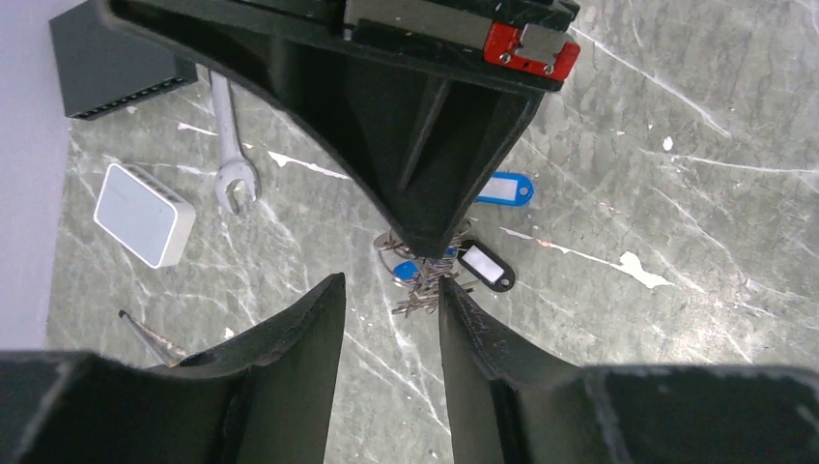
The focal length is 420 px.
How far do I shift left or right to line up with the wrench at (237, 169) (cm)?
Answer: left 15.0 cm
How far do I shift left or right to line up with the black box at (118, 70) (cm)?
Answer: left 27.5 cm
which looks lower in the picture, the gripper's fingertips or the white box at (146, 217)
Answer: the gripper's fingertips
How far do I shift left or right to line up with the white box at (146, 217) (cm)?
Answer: left 25.0 cm
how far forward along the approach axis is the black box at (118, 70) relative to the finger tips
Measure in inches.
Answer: approximately 11.4 in
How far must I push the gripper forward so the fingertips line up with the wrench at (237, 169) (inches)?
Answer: approximately 7.9 in
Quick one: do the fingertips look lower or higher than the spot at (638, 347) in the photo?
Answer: higher
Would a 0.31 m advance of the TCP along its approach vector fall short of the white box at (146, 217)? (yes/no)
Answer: no
